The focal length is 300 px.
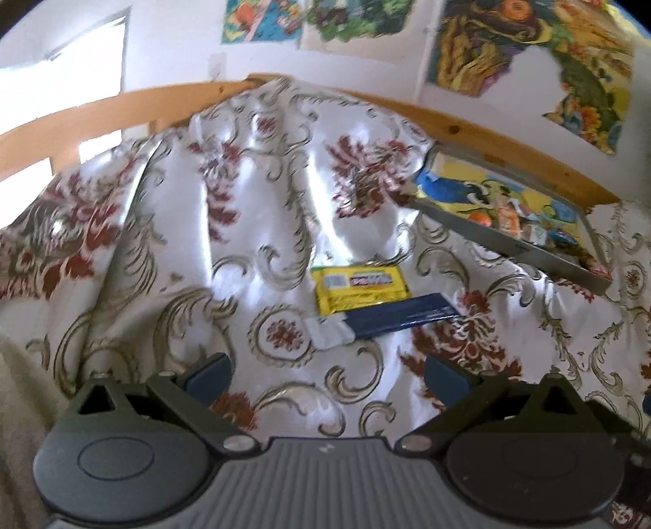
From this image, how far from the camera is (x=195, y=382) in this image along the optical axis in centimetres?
9.8

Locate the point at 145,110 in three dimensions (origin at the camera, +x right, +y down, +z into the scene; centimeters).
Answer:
(-27.0, -25.4, 32.9)

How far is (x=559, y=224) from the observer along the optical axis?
1.478 feet

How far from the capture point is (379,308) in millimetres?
309

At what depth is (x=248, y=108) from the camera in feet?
1.31

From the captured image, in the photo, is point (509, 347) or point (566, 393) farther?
point (509, 347)

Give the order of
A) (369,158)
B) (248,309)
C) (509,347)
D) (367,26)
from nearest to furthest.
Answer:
1. (248,309)
2. (509,347)
3. (369,158)
4. (367,26)

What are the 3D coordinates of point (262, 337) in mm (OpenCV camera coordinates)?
(-58, 48, 257)

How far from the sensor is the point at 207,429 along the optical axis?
0.06 metres

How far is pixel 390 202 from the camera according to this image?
1.197ft

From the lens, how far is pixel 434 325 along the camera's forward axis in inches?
12.55

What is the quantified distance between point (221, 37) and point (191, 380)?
0.90 meters

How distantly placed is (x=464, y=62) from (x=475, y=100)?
9.5 centimetres

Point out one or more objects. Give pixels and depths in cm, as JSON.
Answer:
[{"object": "grey tray", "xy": [541, 256], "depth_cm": 34.2}, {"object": "dark blue snack bar", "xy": [401, 320], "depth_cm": 30.0}, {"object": "yellow snack packet", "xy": [360, 288], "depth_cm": 32.2}]

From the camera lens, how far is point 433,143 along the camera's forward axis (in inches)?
21.13

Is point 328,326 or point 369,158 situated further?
point 369,158

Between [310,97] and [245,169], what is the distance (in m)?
0.19

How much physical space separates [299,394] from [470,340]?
20.9 centimetres
